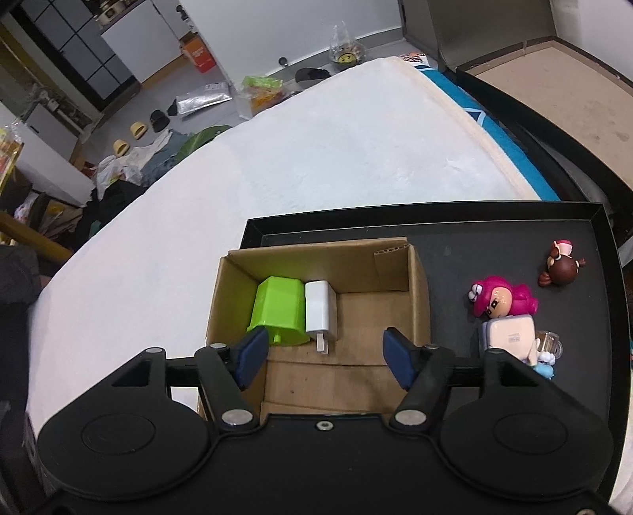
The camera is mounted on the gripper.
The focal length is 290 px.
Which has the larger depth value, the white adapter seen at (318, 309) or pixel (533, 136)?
Farther: pixel (533, 136)
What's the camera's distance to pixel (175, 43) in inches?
Around 66.2 in.
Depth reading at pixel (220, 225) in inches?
15.5 in.
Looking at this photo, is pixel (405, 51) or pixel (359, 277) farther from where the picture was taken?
pixel (405, 51)
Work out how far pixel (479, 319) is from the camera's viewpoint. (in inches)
9.9 in.
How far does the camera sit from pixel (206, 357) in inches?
Somewhere near 3.4 in.
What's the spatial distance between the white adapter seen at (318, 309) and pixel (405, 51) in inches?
They're about 58.0 in apart.
